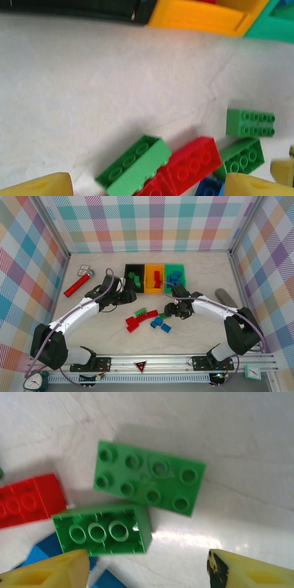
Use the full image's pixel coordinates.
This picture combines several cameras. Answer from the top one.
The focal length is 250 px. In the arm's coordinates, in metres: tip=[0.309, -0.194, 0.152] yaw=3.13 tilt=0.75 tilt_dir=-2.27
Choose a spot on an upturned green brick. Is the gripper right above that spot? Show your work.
Upturned green brick: at (134, 169)
Spot straight below the gripper: (68, 150)
Error right in the image ≈ 0.046 m
Error up in the image ≈ -0.015 m
Image right, in the arm's axes = (cos(yaw), sin(yaw)) = (cos(3.13), sin(3.13)) = (-1.000, 0.012)
Image up, in the arm's axes = (-sin(yaw), cos(yaw)) = (-0.012, -1.000)
Move = error right × image right + error up × image up = 0.046 × (-1.000, 0.012) + (-0.015) × (-0.012, -1.000) = (-0.046, 0.016) m
New position = tip + move = (0.309, -0.194) + (-0.046, 0.016) = (0.263, -0.178) m
Length of the move = √((-0.046)² + 0.016²) = 0.049 m
Lined up (within 0.02 m)? 0.049 ≥ 0.02, so no
